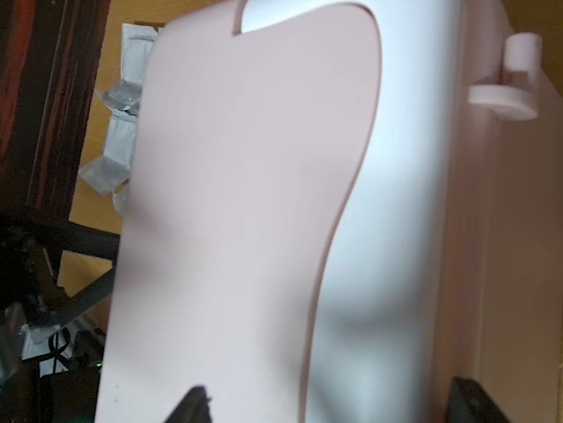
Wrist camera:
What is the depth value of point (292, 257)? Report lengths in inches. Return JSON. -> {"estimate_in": 4.6}
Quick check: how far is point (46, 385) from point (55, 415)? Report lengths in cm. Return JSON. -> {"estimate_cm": 2.9}
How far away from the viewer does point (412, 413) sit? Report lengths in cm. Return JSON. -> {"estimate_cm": 9.3}
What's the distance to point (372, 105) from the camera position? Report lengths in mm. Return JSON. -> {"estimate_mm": 102}
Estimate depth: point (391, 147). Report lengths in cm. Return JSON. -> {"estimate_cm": 9.8}
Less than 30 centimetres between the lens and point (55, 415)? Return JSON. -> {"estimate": false}
